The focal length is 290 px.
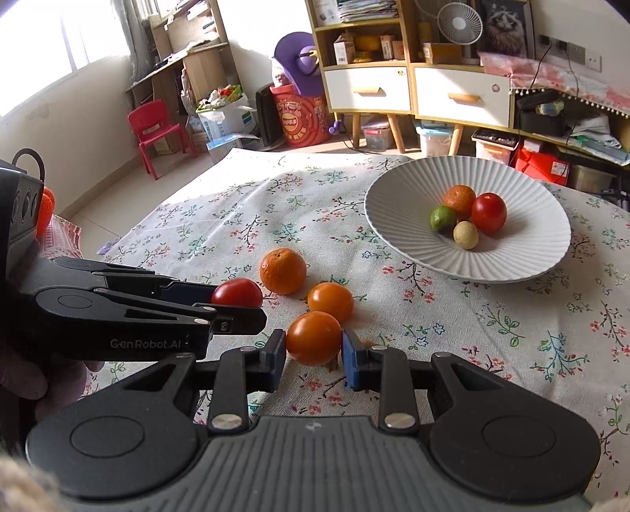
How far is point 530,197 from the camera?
0.810 ft

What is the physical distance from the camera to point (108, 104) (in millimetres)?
1679

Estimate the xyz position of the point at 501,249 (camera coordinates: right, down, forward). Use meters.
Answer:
(0.176, -0.017, 0.233)

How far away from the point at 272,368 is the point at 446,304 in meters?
0.174

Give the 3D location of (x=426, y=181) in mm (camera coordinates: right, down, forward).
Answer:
(132, -100, 311)

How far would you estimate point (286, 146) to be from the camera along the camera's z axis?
145.5cm

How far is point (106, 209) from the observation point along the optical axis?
1557 mm

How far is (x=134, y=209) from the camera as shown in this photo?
1396mm

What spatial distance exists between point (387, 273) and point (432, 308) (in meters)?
0.052

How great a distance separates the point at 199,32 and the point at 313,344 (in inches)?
88.59

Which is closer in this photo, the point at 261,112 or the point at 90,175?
the point at 261,112

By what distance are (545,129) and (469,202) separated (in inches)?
35.43

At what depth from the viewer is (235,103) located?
1.430 meters

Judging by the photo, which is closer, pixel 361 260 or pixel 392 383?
pixel 392 383

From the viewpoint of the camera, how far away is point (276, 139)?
57.77 inches

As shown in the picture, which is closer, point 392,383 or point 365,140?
point 392,383

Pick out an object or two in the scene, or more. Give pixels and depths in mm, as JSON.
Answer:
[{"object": "orange fruit", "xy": [314, 338], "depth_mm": 132}, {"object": "plate", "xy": [408, 216], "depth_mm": 282}]

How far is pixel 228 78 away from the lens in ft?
5.295
